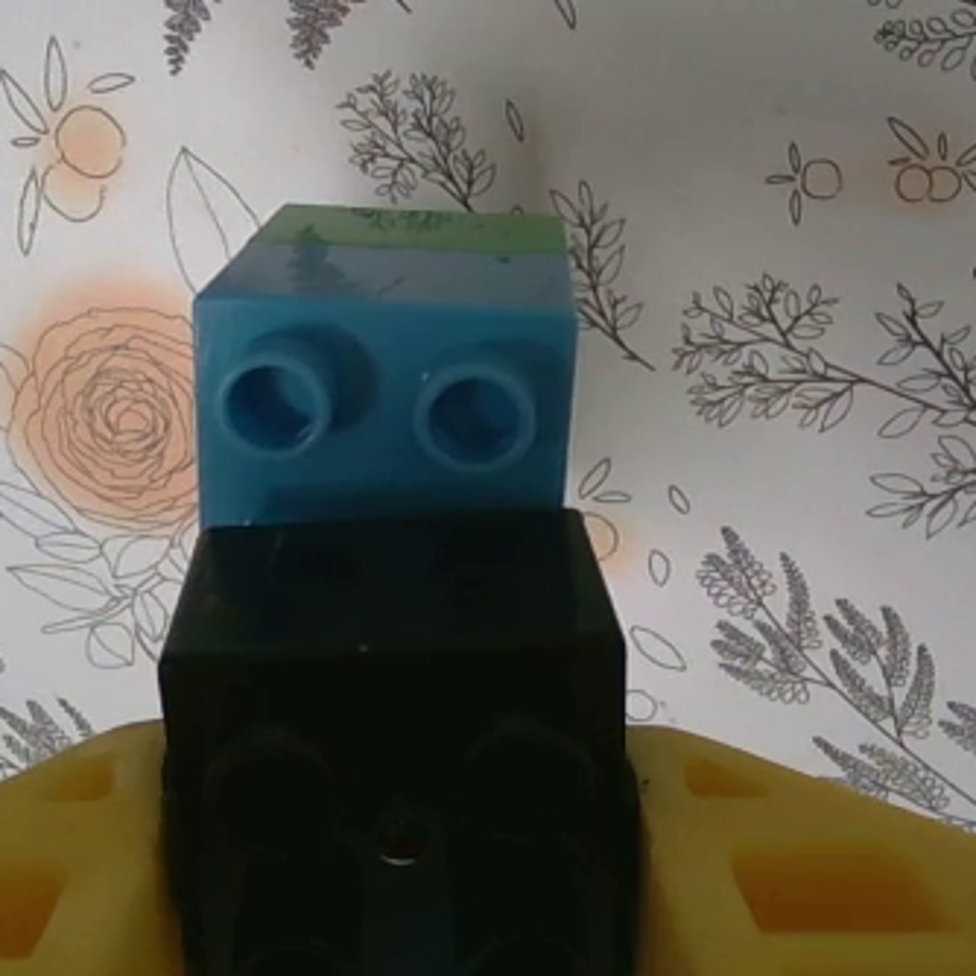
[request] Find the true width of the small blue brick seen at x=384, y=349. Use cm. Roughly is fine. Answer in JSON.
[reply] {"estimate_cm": 3}
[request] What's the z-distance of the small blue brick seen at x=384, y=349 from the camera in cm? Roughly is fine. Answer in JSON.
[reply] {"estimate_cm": 9}
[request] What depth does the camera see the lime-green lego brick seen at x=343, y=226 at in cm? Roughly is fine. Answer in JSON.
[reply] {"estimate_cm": 12}
